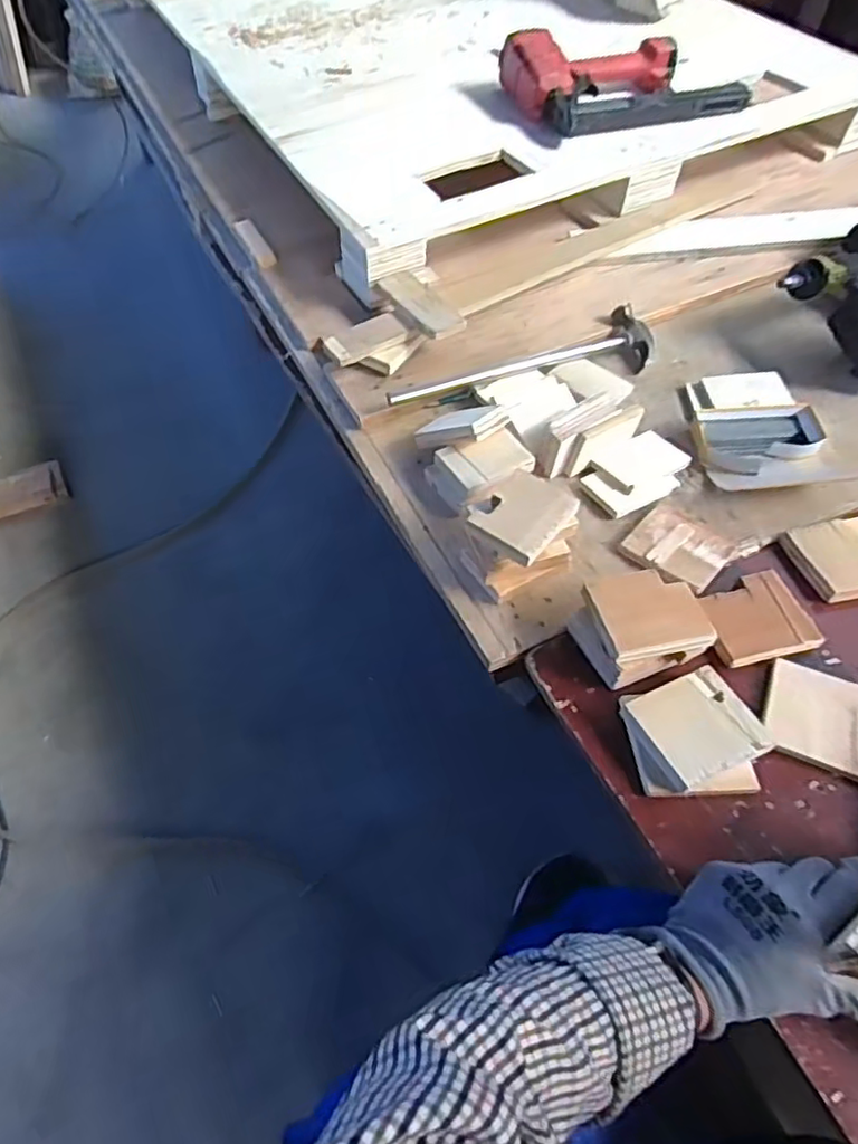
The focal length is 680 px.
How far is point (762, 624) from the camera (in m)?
0.66
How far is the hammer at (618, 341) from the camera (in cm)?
86.8
